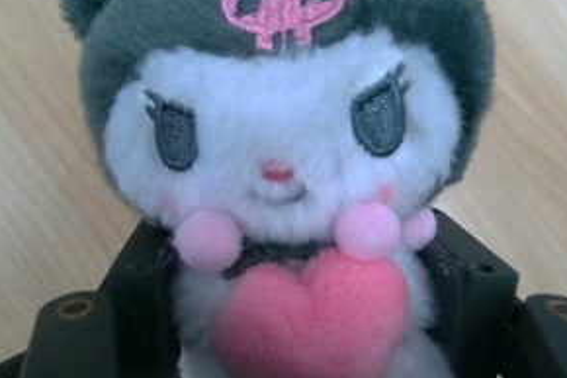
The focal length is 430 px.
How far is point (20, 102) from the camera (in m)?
0.240
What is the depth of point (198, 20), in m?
0.063
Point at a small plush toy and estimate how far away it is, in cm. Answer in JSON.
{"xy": [286, 85], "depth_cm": 6.4}
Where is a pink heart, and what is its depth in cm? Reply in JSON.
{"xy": [309, 328], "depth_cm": 6.5}
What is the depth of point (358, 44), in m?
0.063
